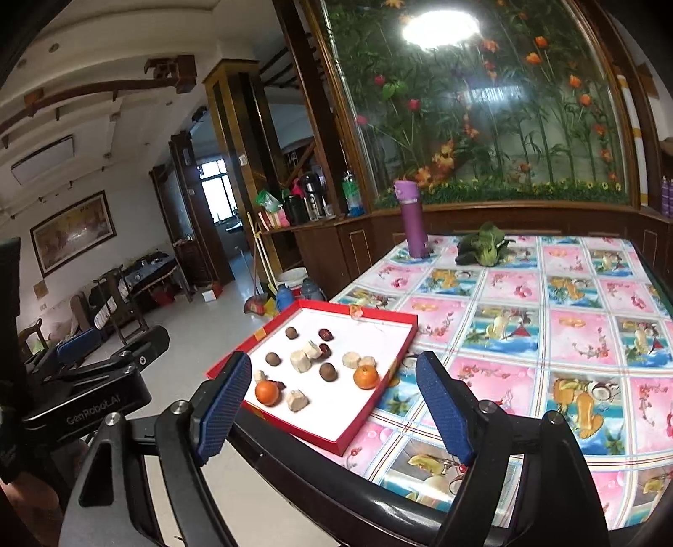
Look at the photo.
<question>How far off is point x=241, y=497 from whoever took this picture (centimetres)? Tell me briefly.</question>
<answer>75.9 centimeters or so.</answer>
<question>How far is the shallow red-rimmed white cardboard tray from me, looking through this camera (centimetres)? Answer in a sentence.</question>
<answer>I'd say 28.6 centimeters.</answer>
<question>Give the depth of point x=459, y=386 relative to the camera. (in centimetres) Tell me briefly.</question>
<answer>8.5 centimeters.</answer>
